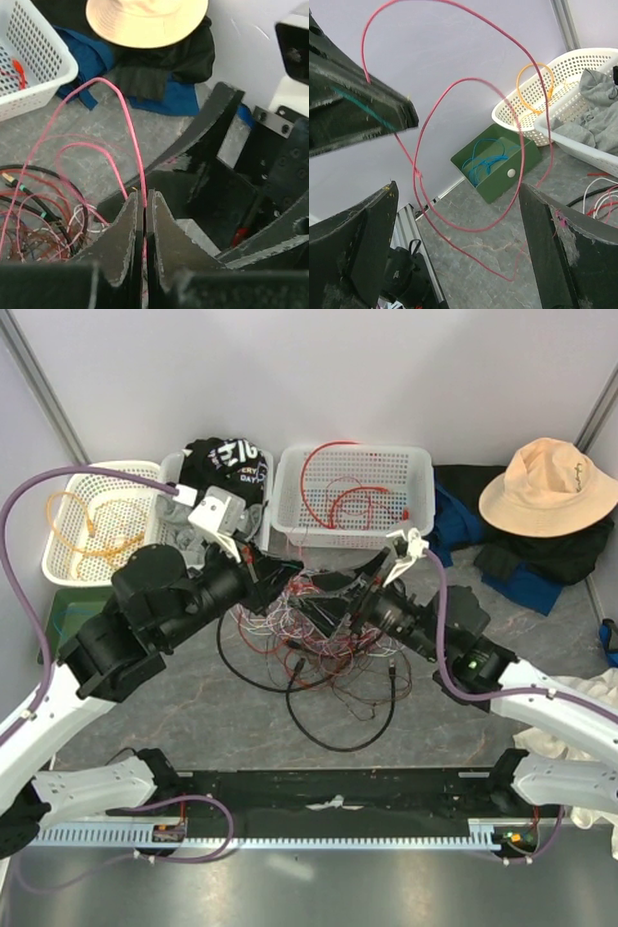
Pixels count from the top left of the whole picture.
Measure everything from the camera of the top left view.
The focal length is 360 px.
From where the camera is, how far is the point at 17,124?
0.624 m

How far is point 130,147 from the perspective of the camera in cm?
68.5

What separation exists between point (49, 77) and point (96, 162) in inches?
6.85

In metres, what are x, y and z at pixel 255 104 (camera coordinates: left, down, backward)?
(-0.238, -0.117, -0.851)

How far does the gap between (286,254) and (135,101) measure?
1.962 ft

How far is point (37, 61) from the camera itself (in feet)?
2.133

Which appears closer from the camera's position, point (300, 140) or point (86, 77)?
point (300, 140)

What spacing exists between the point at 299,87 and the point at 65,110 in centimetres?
52.8

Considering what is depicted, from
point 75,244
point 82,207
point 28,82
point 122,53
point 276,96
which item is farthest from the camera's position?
point 122,53

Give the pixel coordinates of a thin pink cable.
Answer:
[126, 115]

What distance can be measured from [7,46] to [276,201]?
645mm

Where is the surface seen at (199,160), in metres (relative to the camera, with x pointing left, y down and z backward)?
(-0.030, 0.004, -0.239)

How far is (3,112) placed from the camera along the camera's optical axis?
0.563 m

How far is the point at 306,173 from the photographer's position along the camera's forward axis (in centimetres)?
19.4

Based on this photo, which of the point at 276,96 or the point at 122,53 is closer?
the point at 276,96

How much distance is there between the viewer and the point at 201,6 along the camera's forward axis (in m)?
0.773

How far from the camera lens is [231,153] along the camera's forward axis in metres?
0.772

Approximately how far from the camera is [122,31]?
2.281ft
